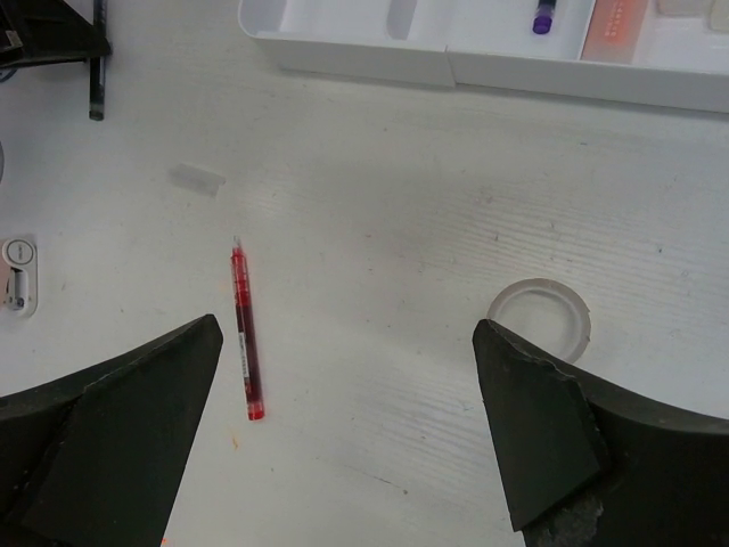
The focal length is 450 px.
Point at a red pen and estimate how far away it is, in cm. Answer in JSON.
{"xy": [245, 336], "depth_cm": 29.8}
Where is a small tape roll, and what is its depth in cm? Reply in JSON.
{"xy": [540, 317], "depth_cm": 24.3}
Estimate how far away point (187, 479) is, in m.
0.315
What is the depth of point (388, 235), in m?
0.275
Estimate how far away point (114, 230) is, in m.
0.350
